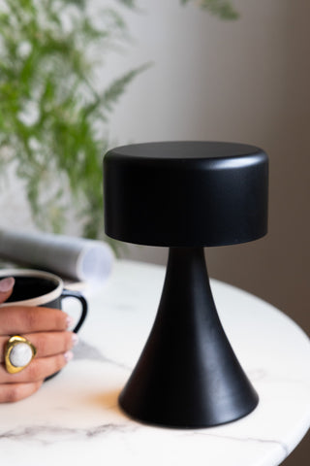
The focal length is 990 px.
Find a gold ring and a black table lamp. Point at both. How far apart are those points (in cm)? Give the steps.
Gold ring: at (18, 353), depth ~ 77.4 cm
Black table lamp: at (187, 307), depth ~ 72.5 cm
Difference in the image plane ~ 13.6 cm
Depth difference = 77.4 - 72.5 = 4.9 cm
Total distance = sqrt(difference in the image plane**2 + depth difference**2) = sqrt(13.6**2 + 4.9**2) = 14.5 cm
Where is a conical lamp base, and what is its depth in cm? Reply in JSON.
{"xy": [187, 356], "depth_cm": 72.1}
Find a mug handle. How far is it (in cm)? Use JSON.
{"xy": [83, 306], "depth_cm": 84.2}
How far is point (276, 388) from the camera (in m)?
0.787
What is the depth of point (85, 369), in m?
0.841
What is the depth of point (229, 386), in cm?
72.6
